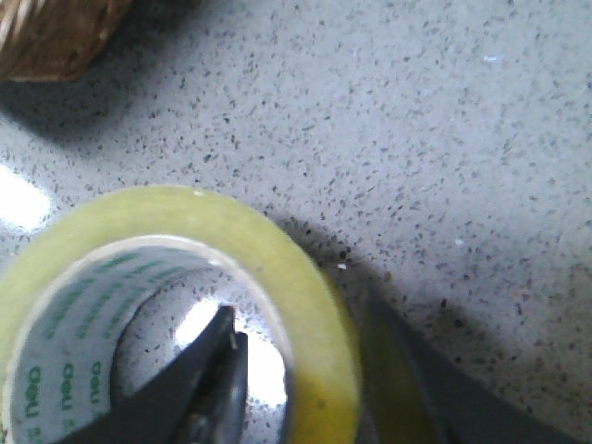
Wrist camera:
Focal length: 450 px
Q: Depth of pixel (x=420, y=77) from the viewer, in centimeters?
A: 17.8 cm
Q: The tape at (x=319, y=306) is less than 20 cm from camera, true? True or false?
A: true
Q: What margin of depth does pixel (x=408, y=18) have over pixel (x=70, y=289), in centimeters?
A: 5.5 cm
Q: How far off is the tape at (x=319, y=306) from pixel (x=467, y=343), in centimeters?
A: 6.5 cm
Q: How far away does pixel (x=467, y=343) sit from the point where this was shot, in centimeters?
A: 15.1 cm
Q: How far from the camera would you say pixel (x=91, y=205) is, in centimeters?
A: 13.0 cm
